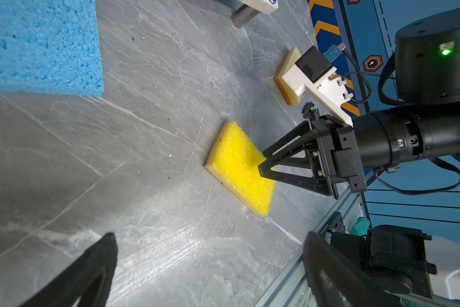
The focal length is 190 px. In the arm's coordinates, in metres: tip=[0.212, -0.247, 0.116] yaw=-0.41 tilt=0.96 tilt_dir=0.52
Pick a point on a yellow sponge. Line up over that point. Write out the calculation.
Yellow sponge: at (235, 157)
Where the gripper would land: (134, 219)
Offset right in the picture ≈ 0.113 m
Offset up in the picture ≈ 0.060 m
Picture right, in the arm's axes = (cos(yaw), sin(yaw)) = (cos(-0.41), sin(-0.41)) = (0.917, -0.399)
Picture up, in the arm's axes = (-sin(yaw), cos(yaw)) = (0.399, 0.917)
Move = offset right · picture right + offset up · picture up = 0.113 · (0.917, -0.399) + 0.060 · (0.399, 0.917) = (0.128, 0.010) m
New position = tip + move = (0.212, -0.247) + (0.128, 0.010) = (0.340, -0.237) m
Length of the move = √(0.128² + 0.010²) = 0.128 m
Lined up already (within 0.02 m)? 0.128 ≥ 0.02, so no
